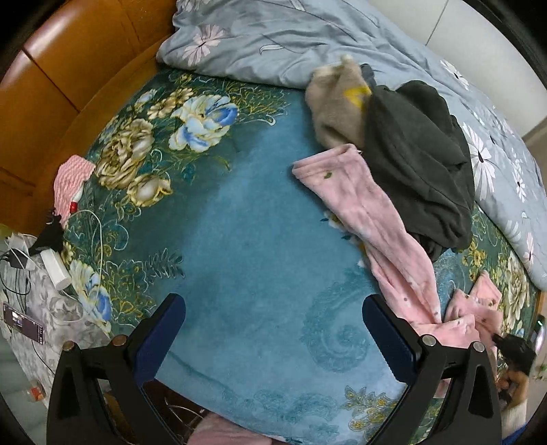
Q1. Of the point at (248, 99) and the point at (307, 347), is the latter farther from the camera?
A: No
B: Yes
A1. A

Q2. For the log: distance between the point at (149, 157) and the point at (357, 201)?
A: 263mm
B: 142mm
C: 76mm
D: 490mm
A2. D

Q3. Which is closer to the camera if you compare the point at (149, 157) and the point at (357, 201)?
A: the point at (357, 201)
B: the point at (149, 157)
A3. A

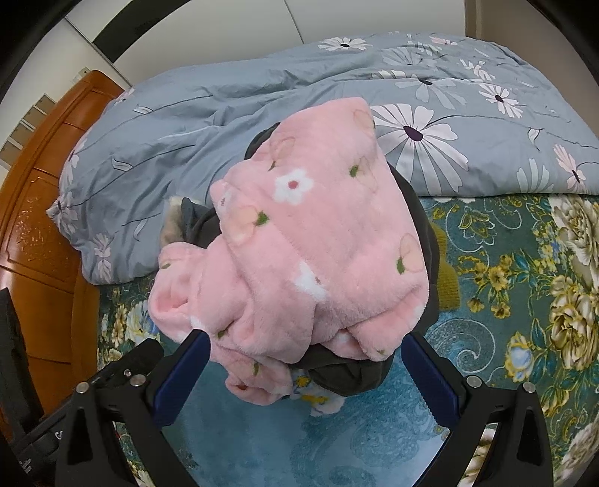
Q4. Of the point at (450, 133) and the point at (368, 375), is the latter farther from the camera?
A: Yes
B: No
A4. B

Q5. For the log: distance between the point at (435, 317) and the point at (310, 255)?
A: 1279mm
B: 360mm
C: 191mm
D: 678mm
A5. C

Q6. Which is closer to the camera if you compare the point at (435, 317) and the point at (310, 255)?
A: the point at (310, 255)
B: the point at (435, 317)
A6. A

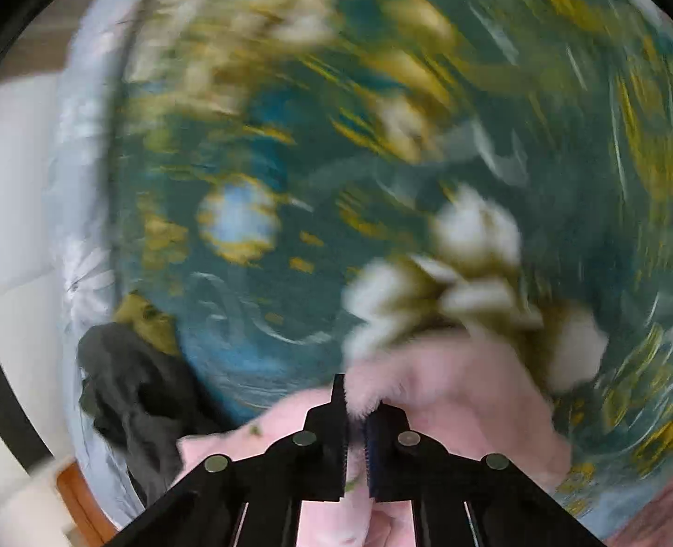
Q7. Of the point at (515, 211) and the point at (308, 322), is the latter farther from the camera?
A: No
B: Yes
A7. B

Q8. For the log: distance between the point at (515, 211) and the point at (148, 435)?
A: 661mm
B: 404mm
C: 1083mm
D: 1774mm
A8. B

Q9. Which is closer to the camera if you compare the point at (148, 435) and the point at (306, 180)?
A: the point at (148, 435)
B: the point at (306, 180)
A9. B

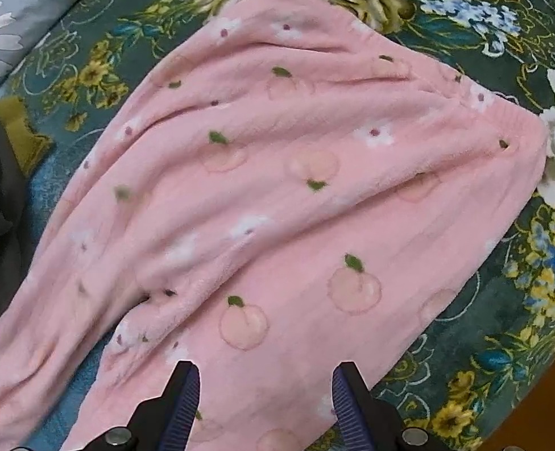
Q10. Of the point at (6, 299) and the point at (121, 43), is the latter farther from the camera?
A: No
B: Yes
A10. B

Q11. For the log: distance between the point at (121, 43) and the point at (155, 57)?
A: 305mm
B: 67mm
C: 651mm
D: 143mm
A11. B

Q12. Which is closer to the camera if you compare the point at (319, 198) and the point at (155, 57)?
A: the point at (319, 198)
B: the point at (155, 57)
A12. A

